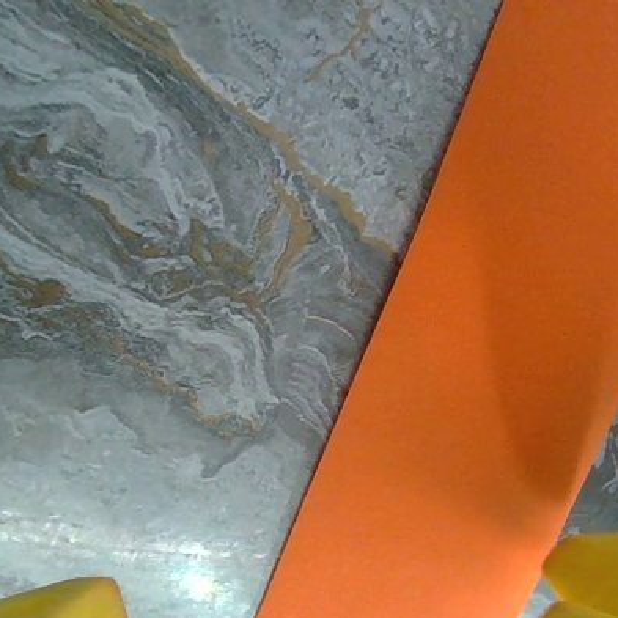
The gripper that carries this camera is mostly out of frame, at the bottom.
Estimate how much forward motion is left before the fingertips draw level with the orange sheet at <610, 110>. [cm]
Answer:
Something like 11.2 centimeters.
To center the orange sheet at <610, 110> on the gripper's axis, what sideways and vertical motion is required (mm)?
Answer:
Move the gripper 59 millimeters to the right and 66 millimeters up.
